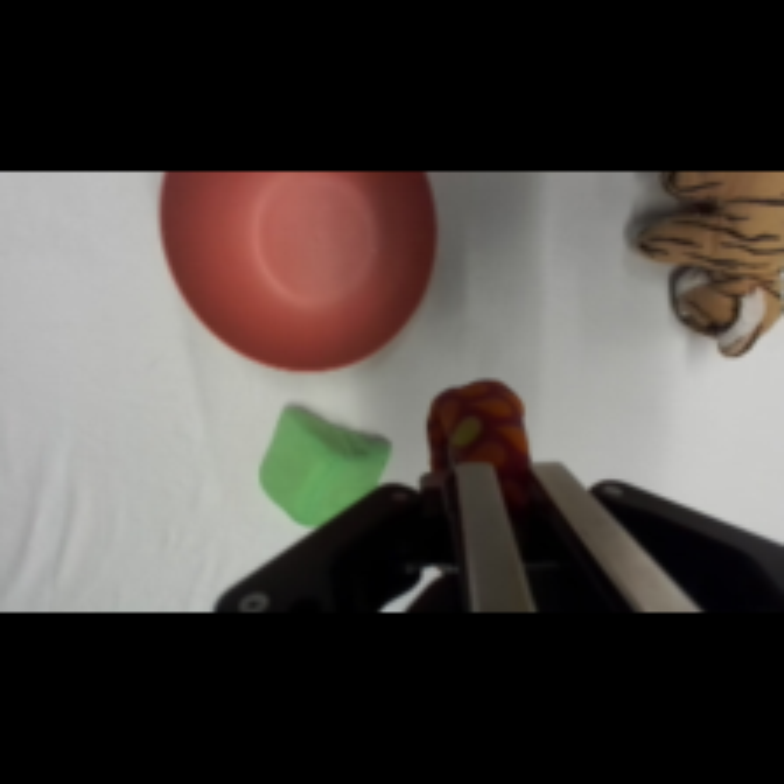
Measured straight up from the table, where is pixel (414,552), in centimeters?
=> 24.2
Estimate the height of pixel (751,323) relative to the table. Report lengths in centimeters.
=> 6.1
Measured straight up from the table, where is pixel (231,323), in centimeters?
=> 4.3
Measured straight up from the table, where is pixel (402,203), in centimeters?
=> 2.1
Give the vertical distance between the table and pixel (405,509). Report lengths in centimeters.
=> 24.3
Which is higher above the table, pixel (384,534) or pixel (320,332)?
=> pixel (384,534)
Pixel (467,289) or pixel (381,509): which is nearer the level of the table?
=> pixel (467,289)
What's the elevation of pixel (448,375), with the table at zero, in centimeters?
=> 0.0
